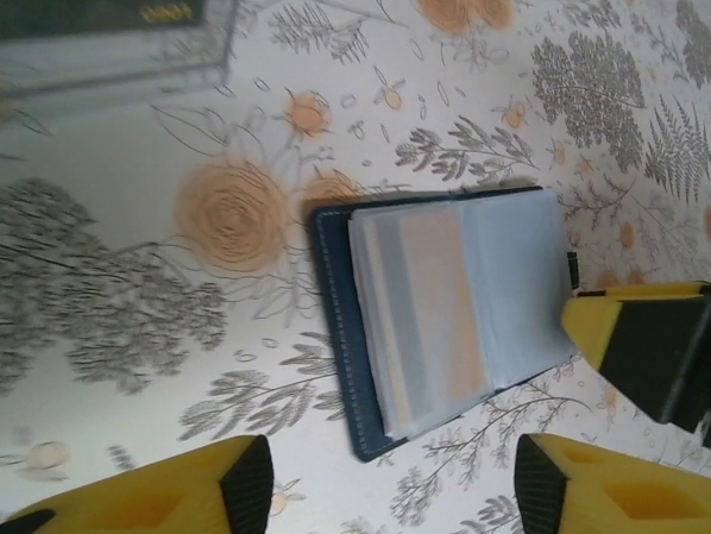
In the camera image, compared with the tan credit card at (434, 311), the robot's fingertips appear lower.
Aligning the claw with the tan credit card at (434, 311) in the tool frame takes 2.0 cm to the right and 2.8 cm down.
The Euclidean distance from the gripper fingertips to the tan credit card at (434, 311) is 11.6 cm.
